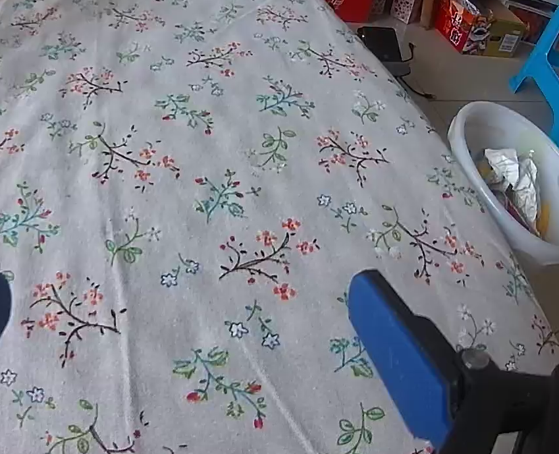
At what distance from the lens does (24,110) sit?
265 millimetres

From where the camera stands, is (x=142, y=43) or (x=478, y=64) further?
(x=478, y=64)

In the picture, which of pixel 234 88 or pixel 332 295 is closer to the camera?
pixel 332 295

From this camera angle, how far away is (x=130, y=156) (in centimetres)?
26.0

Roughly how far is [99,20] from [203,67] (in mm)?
141

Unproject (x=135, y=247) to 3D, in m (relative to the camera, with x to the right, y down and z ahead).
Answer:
(-0.083, 0.013, 0.225)

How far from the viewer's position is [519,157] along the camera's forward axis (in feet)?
1.351

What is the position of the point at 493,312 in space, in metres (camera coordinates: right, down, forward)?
(0.143, 0.059, 0.237)

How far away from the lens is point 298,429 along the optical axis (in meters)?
0.185

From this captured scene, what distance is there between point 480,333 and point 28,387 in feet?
0.843

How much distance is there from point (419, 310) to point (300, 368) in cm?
8.1

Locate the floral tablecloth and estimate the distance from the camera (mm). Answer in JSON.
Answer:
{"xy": [126, 155], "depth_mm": 260}

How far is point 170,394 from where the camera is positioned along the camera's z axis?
0.601 ft

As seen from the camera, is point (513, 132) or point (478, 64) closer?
point (513, 132)

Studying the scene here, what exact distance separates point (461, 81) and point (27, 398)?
1.133 metres

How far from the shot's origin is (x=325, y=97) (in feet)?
1.075

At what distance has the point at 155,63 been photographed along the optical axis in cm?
32.0

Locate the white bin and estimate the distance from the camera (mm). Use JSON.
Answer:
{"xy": [515, 168], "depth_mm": 345}

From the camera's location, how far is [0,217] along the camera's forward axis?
0.214 meters
